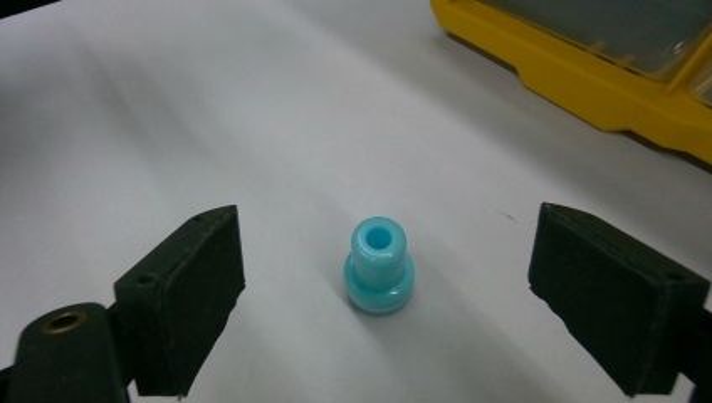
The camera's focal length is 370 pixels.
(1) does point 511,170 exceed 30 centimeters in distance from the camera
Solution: no
